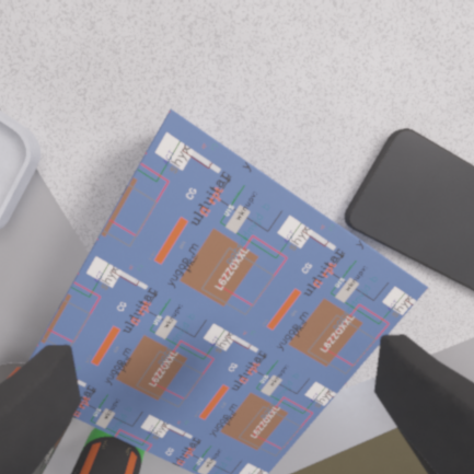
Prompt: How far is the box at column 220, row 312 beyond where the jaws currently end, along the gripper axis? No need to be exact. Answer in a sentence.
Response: In the gripper's forward direction, the gap from the tips to the box measures 7 cm.

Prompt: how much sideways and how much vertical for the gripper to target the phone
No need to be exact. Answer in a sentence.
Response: In the plane at right angles to the fingers, the tool must move to align with the phone by 15 cm to the right and 3 cm up.

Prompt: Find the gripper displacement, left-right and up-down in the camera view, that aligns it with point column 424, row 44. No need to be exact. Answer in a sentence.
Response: Depth aside, aligning with point column 424, row 44 needs a move of 12 cm to the right and 13 cm up.

